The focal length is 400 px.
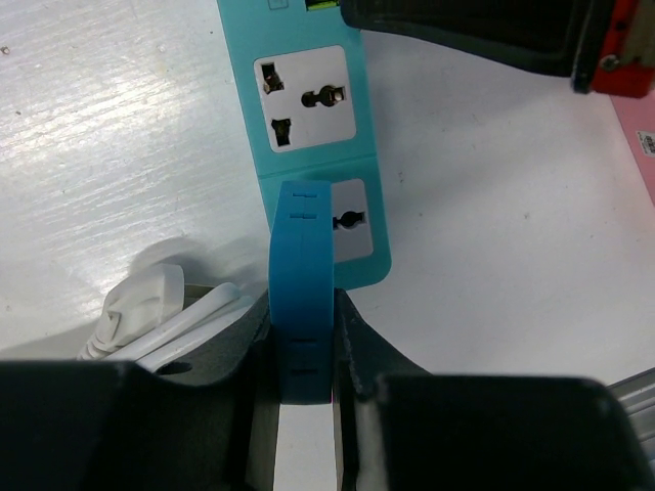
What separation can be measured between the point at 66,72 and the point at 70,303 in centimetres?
10.2

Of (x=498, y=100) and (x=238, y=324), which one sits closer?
(x=238, y=324)

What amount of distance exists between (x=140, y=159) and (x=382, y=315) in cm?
14.1

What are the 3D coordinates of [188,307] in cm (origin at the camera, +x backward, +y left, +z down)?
(-16.3, 5.6, 2.4)

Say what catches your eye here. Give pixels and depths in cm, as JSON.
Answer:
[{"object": "power strip", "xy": [312, 97], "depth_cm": 14.9}, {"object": "blue plug", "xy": [301, 256], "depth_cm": 10.8}]

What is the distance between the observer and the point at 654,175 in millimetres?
206

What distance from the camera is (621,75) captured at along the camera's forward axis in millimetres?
61

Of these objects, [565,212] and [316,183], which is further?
[565,212]

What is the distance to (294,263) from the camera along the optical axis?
0.347 ft

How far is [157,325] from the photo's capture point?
16.5cm

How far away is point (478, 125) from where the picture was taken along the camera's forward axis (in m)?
0.194

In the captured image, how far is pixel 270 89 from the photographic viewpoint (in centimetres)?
14.6

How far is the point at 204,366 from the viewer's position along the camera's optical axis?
7.6 centimetres

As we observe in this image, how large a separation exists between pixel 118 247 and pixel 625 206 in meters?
0.267

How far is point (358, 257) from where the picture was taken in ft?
0.561

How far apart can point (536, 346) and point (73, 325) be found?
25.6cm

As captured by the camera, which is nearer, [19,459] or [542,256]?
[19,459]

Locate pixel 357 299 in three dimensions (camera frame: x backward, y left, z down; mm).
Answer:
(-211, -17, 27)
